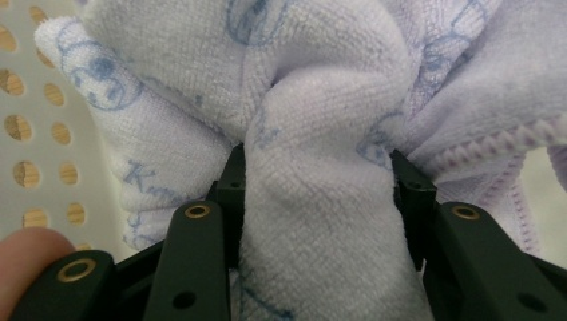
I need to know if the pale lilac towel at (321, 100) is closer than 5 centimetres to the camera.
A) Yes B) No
B)
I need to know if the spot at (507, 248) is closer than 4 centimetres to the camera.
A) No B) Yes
A)
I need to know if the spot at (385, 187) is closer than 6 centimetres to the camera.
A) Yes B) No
B)
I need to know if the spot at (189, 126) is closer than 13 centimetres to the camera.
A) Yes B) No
A)
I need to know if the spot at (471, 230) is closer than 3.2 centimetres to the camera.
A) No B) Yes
A)
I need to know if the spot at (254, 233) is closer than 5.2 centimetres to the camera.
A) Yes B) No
B)
